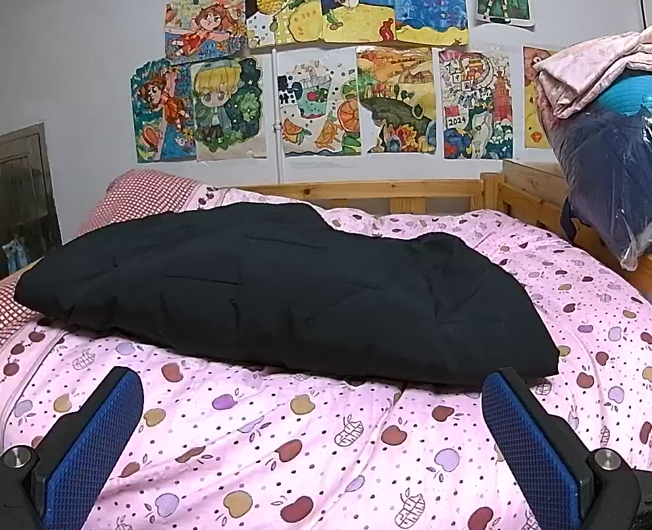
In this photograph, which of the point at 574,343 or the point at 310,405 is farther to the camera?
the point at 574,343

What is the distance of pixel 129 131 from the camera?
4.375ft

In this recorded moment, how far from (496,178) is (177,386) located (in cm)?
120.5

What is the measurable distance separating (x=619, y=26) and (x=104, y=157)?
2.094 meters

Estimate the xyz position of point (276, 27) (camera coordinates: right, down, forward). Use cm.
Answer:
(-15.7, -78.6, 118.2)

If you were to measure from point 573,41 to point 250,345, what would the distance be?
5.009ft

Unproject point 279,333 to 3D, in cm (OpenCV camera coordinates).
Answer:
(-3.6, 5.4, 31.5)

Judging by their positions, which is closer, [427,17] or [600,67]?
[600,67]

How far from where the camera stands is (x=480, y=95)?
3.999 ft

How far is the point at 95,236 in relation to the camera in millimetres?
417

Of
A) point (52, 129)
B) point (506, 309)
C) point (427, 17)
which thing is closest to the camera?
point (506, 309)

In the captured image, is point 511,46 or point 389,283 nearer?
point 389,283

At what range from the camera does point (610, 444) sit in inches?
9.94

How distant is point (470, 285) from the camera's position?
0.371 m

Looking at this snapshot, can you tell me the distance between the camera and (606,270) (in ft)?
1.585

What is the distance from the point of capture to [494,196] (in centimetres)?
123.0

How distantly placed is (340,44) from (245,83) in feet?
1.133

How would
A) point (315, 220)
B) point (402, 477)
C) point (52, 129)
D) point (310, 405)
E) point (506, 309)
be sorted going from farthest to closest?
point (52, 129) → point (315, 220) → point (506, 309) → point (310, 405) → point (402, 477)

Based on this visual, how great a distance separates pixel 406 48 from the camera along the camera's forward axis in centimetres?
118.4

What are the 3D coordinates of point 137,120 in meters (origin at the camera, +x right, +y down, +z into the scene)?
(-0.689, -0.530, 1.318)

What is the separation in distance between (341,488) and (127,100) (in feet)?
4.916

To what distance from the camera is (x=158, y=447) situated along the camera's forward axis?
246 mm

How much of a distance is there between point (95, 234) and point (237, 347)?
254 mm
